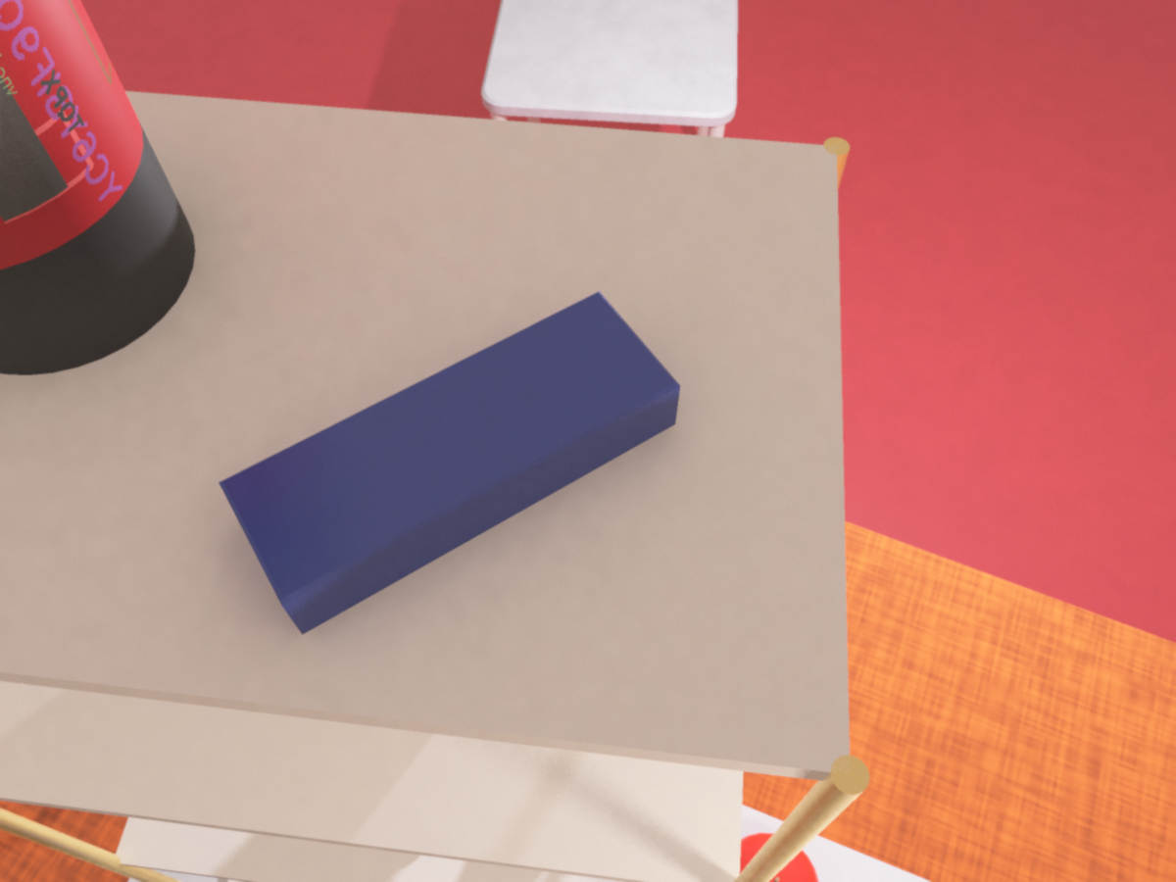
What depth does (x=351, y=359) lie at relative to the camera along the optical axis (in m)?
0.268

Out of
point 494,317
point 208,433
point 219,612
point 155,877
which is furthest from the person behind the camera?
point 155,877

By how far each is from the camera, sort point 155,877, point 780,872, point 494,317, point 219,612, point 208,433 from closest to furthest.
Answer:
point 219,612, point 208,433, point 494,317, point 155,877, point 780,872

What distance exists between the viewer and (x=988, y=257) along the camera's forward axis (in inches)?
81.81

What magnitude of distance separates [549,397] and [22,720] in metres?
0.310

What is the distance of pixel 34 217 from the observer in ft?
0.748

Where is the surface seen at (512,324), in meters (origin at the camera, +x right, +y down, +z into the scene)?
(-0.021, -0.033, 0.275)

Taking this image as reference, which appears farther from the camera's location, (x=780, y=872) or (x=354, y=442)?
(x=780, y=872)

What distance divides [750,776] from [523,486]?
608mm

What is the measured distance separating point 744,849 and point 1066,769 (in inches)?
11.10

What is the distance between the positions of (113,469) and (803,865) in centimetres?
58.1

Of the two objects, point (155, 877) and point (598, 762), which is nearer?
point (598, 762)

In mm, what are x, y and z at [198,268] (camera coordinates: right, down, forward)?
(-115, -51, 287)

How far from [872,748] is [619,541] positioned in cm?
62.3

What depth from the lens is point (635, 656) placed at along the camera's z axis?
0.732 ft

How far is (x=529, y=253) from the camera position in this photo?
0.289 m

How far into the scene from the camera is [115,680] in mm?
221

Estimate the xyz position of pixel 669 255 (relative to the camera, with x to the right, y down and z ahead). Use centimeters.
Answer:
(2.4, -5.5, 28.8)

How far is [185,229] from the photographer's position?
0.931ft

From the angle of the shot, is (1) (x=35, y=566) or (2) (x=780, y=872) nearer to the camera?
(1) (x=35, y=566)

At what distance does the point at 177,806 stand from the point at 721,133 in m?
1.513

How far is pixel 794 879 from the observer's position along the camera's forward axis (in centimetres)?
66.6

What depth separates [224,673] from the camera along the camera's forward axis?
221mm
